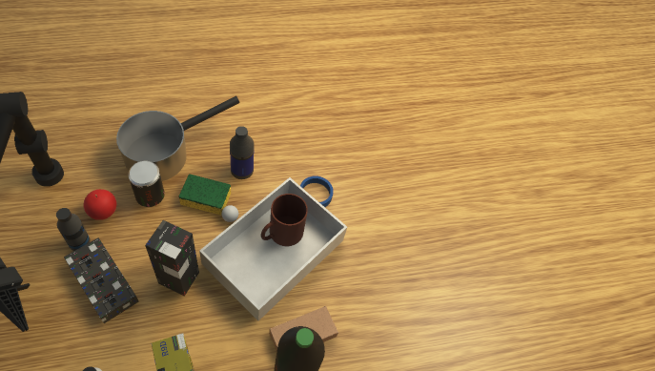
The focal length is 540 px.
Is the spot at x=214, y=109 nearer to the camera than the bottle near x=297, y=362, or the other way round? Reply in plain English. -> Between the bottle near x=297, y=362 and the spot at x=214, y=109, the one more in the foreground is the bottle near x=297, y=362.
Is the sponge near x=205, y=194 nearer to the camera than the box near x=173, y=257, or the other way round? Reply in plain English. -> Between the box near x=173, y=257 and the sponge near x=205, y=194, the one more in the foreground is the box.
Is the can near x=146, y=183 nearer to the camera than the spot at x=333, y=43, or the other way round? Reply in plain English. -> Between the spot at x=333, y=43 and the can near x=146, y=183, the one more in the foreground is the can near x=146, y=183.
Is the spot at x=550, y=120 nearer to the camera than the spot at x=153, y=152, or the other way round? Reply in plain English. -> Between the spot at x=153, y=152 and the spot at x=550, y=120, the one more in the foreground is the spot at x=153, y=152.
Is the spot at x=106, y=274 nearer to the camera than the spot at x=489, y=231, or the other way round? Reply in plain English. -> Between the spot at x=489, y=231 and the spot at x=106, y=274, the one more in the foreground is the spot at x=106, y=274.
